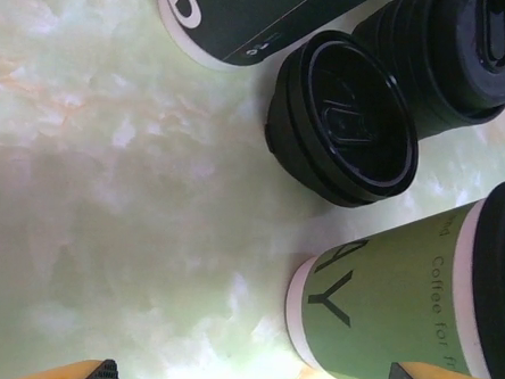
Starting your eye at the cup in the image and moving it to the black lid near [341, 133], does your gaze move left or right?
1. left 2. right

1. left

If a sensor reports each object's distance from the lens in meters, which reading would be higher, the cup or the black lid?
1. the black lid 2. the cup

1. the black lid

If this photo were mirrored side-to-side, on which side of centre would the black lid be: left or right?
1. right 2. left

2. left

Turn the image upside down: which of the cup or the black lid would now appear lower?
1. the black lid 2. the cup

1. the black lid

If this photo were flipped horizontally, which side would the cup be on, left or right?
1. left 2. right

1. left

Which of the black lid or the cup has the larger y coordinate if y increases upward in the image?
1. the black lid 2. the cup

1. the black lid

